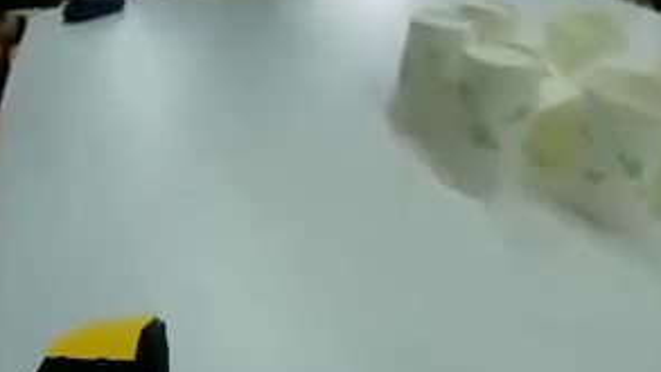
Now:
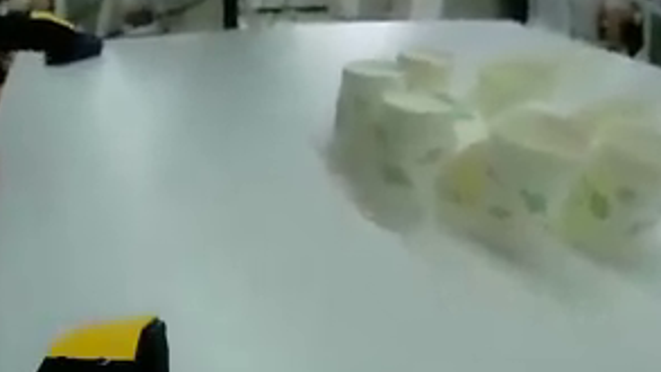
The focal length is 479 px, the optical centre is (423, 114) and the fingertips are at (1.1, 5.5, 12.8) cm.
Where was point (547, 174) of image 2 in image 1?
[642, 136]
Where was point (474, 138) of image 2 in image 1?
[563, 95]
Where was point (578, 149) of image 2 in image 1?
out of view
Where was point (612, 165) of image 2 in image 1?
out of view
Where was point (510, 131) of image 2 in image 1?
[603, 88]
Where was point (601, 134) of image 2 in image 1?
out of view
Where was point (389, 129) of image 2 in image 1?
[473, 84]
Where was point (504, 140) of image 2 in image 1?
[598, 98]
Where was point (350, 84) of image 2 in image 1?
[419, 36]
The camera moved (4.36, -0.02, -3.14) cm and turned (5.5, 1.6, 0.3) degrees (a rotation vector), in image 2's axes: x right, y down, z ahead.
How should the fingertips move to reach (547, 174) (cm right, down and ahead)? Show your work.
Match in image 1: (642, 136)
Lens distortion: too large to triangulate
Depth: about 28.1 cm
Right of the camera: about 7.5 cm
Down from the camera: about 3.7 cm
From the fingertips = (right, down, depth) - fingertips = (7.5, 3.7, 28.1) - (1.1, 5.5, 12.8) = (6.4, -1.8, 15.3) cm
Would closing now pinch that exact spot? no
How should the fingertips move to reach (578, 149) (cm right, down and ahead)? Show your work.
Match in image 1: out of view, so can't triangulate
Depth: about 28.8 cm
Right of the camera: about 9.7 cm
Down from the camera: about 2.2 cm
From the fingertips = (right, down, depth) - fingertips = (9.7, 2.2, 28.8) - (1.1, 5.5, 12.8) = (8.6, -3.3, 16.0) cm
Would closing now pinch that exact spot? no
